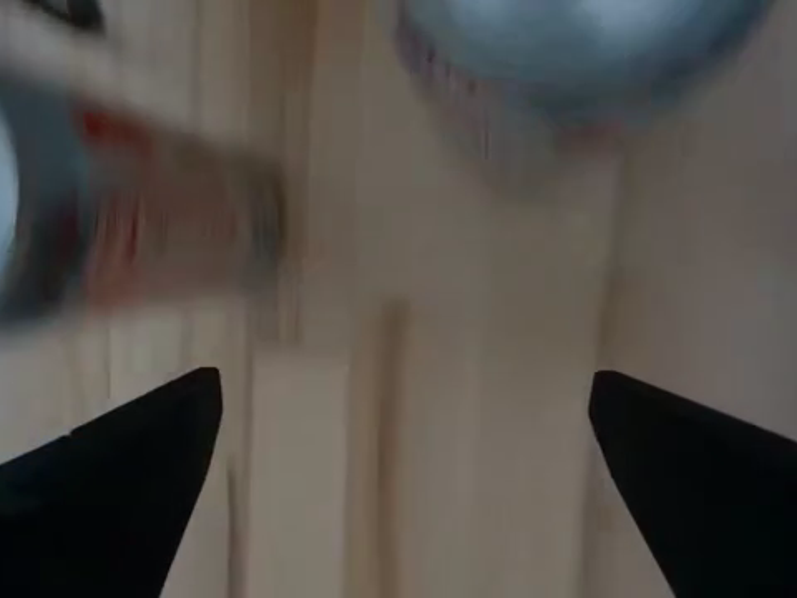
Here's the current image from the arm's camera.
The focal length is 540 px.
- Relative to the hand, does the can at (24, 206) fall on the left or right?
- Going by the photo, left.
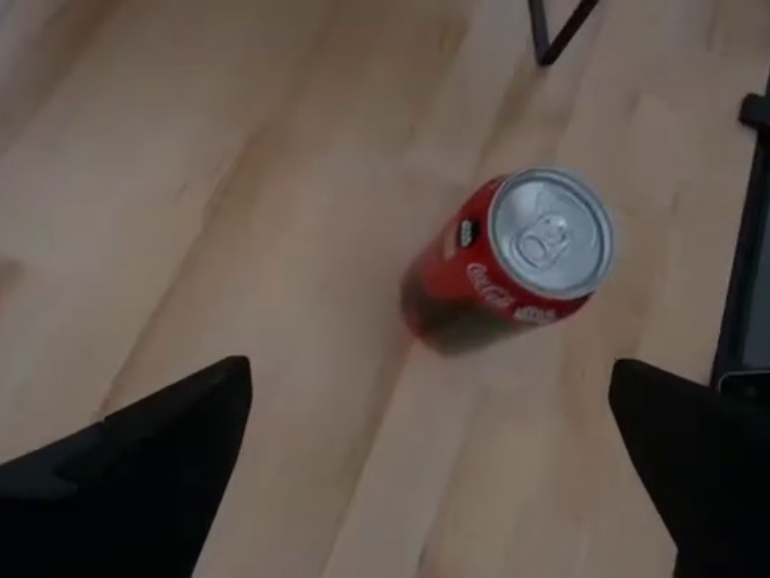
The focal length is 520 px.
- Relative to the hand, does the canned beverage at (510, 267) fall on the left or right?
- Going by the photo, right.
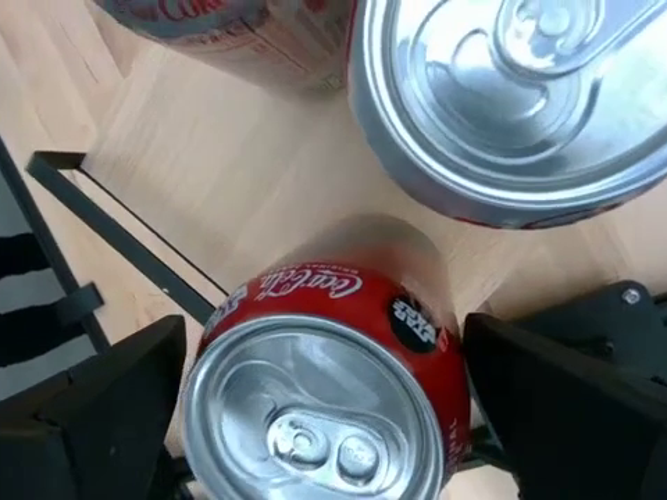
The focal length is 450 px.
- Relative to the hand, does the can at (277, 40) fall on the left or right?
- Going by the photo, left.
